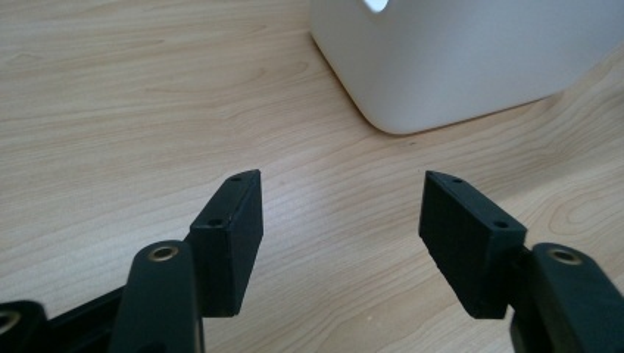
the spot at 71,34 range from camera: 269mm
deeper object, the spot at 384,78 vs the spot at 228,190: the spot at 384,78
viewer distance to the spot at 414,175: 250mm
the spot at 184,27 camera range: 297mm
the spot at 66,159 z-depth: 208mm
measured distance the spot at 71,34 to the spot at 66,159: 132mm
